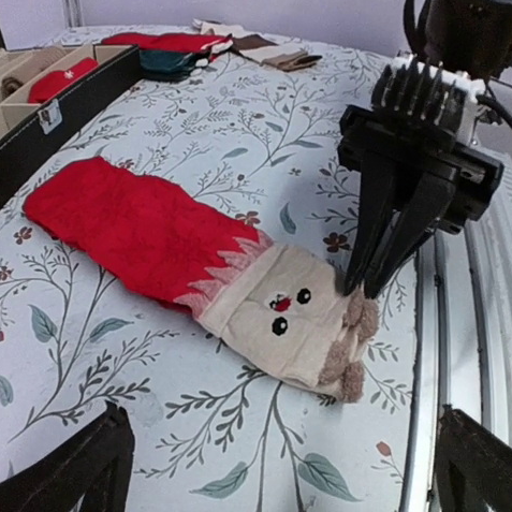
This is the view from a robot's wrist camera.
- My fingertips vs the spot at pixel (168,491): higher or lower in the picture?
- In the picture, the fingertips appear higher than the spot at pixel (168,491).
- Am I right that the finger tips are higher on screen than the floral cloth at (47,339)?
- No.
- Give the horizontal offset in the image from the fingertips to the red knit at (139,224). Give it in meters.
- The left-right offset of the red knit at (139,224) with respect to the end effector is 0.091 m left.
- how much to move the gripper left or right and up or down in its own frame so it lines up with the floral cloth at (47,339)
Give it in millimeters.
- The alignment correction needed for the floral cloth at (47,339) in gripper coordinates is 133 mm left and 34 mm down.
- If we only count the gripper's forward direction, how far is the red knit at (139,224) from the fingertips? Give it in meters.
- In the gripper's forward direction, the gap from the tips to the red knit at (139,224) measures 0.141 m.
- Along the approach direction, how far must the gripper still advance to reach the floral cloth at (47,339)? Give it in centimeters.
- To be level with the floral cloth at (47,339), the gripper must still advance 7.2 cm.
